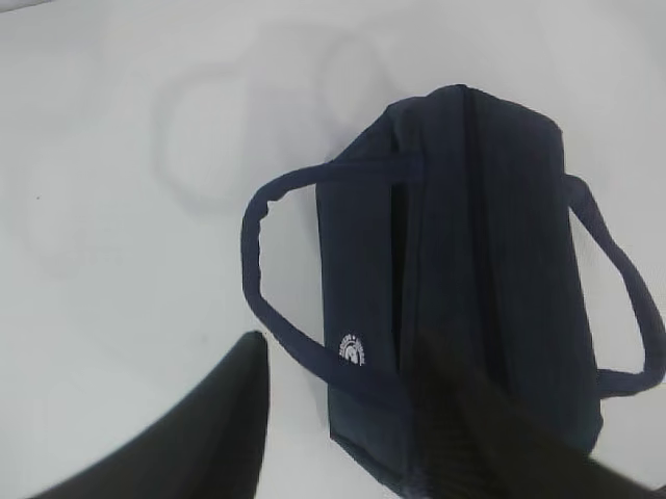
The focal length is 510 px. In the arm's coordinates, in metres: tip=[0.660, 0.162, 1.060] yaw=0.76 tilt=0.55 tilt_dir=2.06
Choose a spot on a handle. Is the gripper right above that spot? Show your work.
Handle: at (656, 361)
Where the gripper would land: (277, 335)
Gap right in the picture ≈ 0.328 m
Gap up in the picture ≈ -0.021 m
Picture right, in the arm's axes = (cos(yaw), sin(yaw)) = (cos(0.76), sin(0.76)) = (0.725, 0.689)
Picture up, in the arm's axes = (-sin(yaw), cos(yaw)) = (-0.689, 0.725)
Move = gap right × picture right + gap up × picture up = 0.328 × (0.725, 0.689) + (-0.021) × (-0.689, 0.725) = (0.252, 0.211) m
New position = tip + move = (0.660, 0.162) + (0.252, 0.211) = (0.912, 0.373) m
Distance to move = √(0.252² + 0.211²) = 0.329 m
Lined up (within 0.02 m)? 0.329 ≥ 0.02, so no
